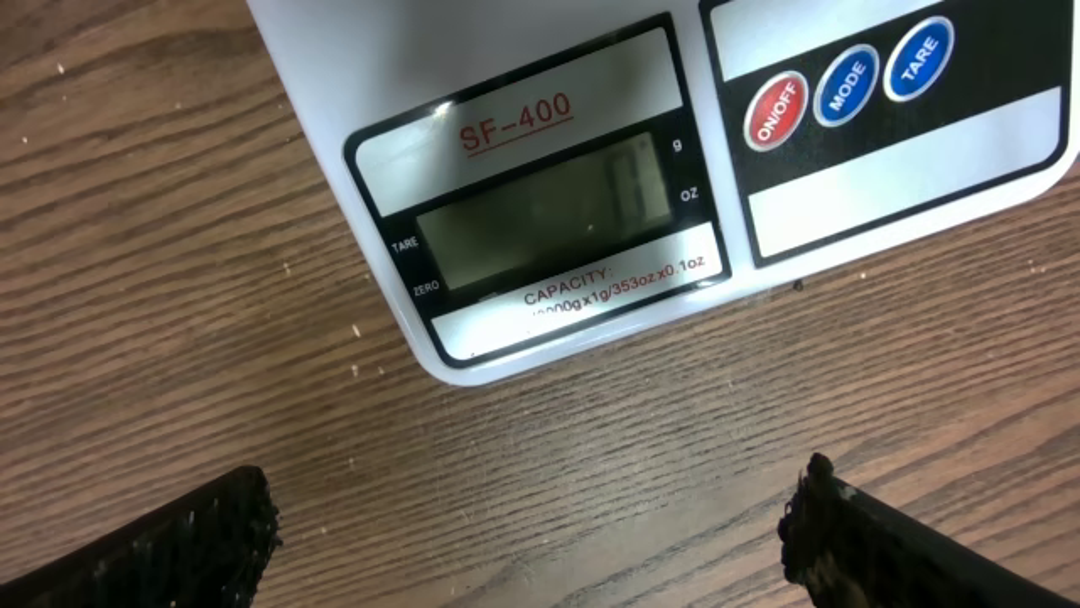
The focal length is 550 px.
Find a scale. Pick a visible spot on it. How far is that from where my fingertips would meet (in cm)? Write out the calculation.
Where the fingertips would meet: pixel (537, 499), depth ~ 9.5 cm
Scale: pixel (610, 161), depth ~ 11.1 cm
Ahead = object depth - fingertip depth = 11.1 - 9.5 = 1.6 cm
Right of the fingertips ~ 1.5 cm
Down from the fingertips ~ -6.3 cm
Distance = sqrt(ahead**2 + right**2 + down**2) = sqrt(1.6**2 + 1.5**2 + (-6.3)**2) = 6.7 cm
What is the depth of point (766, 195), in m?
0.116
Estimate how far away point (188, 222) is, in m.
0.133
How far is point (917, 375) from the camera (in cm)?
14.5
